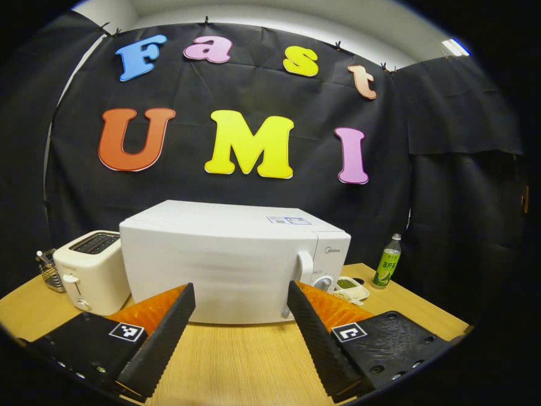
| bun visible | N. |
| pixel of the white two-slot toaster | (91, 272) |
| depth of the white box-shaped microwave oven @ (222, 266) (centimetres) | 27.7 |
